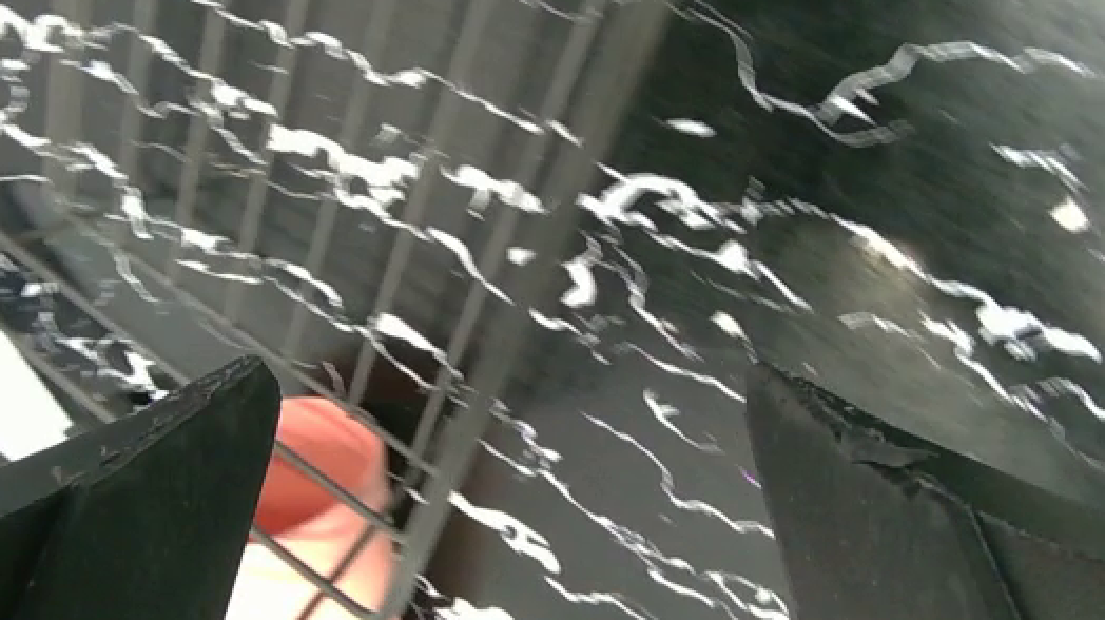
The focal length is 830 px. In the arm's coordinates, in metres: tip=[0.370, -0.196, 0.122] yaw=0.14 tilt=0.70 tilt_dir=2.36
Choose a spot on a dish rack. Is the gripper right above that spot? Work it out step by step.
Dish rack: at (154, 93)
Where the gripper would land: (684, 232)
Offset right in the image ≈ -0.217 m
Offset up in the image ≈ 0.027 m
Image right, in the arm's axes = (cos(yaw), sin(yaw)) = (cos(0.14), sin(0.14)) = (0.990, 0.140)
Image up, in the arm's axes = (-sin(yaw), cos(yaw)) = (-0.140, 0.990)
Move = offset right × image right + offset up × image up = -0.217 × (0.990, 0.140) + 0.027 × (-0.140, 0.990) = (-0.219, -0.004) m
Target = tip + move = (0.370, -0.196) + (-0.219, -0.004) = (0.151, -0.200) m
Length of the move = √((-0.219)² + (-0.004)²) = 0.219 m
Lined up (within 0.02 m)? 0.219 ≥ 0.02, so no
